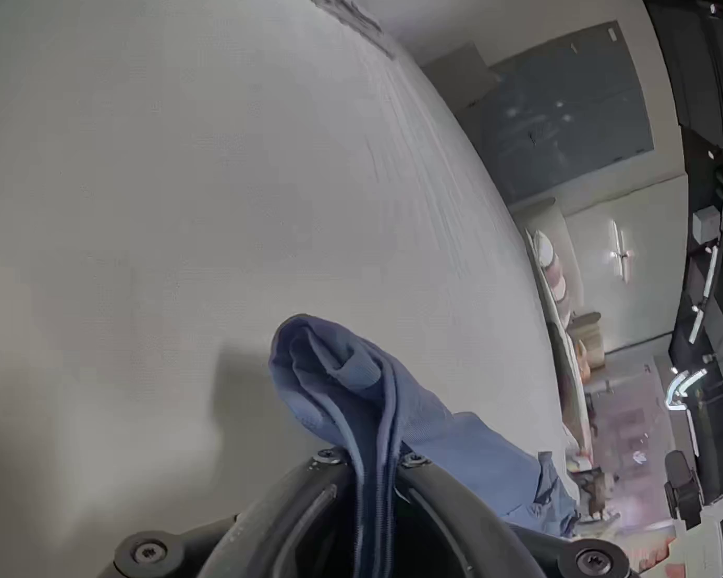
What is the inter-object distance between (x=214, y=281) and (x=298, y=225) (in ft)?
0.237

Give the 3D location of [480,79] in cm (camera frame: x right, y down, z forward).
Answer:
(75.1, -141.0, 155.1)

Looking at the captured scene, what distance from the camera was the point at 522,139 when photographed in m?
2.395

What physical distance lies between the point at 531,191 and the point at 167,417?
347.8 centimetres

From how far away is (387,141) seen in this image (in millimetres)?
355

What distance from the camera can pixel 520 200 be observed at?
2.894 metres

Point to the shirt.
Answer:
(341,381)

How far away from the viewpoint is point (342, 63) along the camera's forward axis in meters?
0.342

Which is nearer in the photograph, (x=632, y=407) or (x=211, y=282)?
(x=211, y=282)

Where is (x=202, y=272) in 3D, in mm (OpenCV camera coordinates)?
(-73, -9, 125)

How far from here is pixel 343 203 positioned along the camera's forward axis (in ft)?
0.758

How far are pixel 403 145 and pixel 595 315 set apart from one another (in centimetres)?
498.6

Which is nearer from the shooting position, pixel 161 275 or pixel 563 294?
pixel 161 275

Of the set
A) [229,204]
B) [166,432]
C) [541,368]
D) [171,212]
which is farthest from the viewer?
[541,368]

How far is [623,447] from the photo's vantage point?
4.254 metres

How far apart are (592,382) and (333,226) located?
759.7 centimetres

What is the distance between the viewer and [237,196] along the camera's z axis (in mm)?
153

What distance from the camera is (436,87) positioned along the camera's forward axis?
63.01 inches
